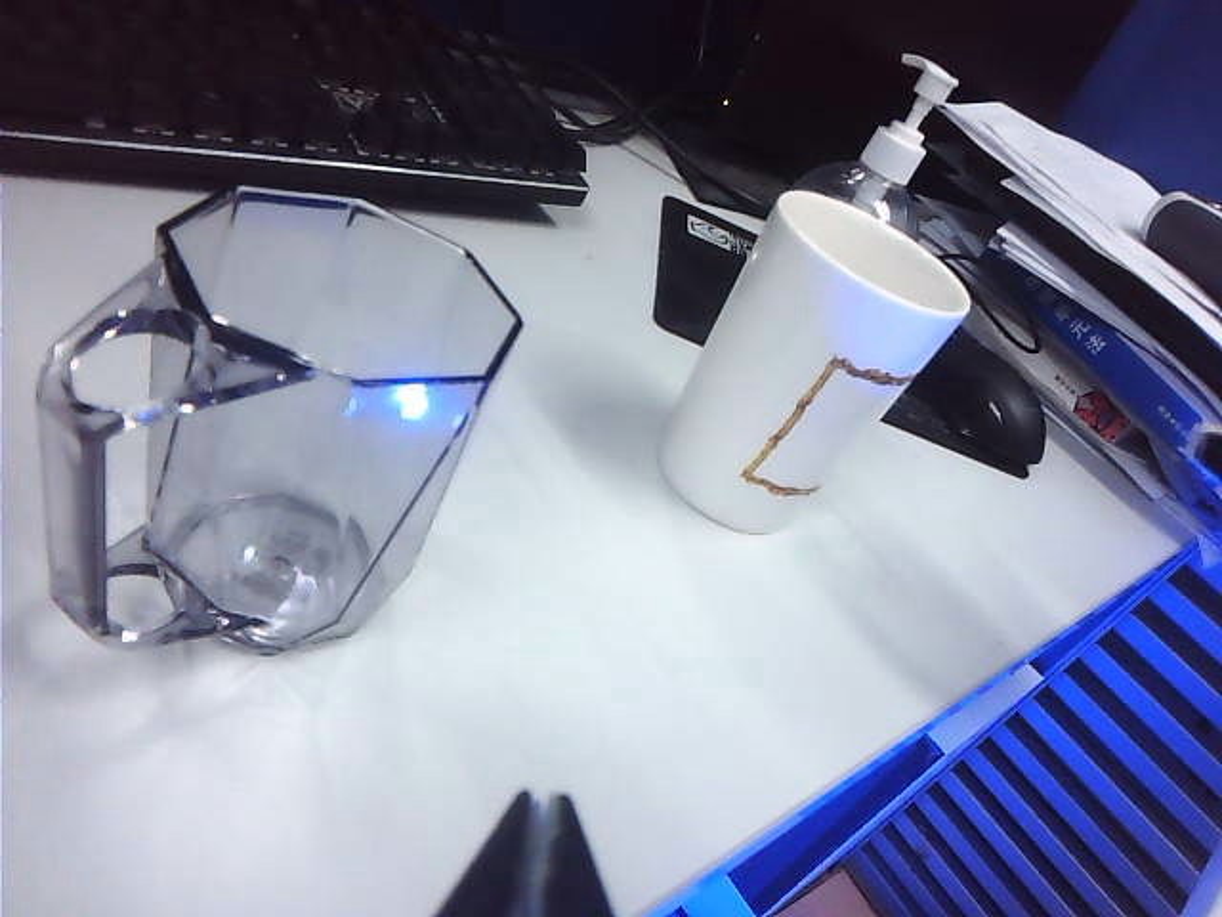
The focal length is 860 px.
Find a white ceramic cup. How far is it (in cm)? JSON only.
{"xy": [810, 362], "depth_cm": 31.2}
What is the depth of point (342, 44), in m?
0.457
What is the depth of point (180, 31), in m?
0.395
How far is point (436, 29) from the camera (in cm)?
51.2
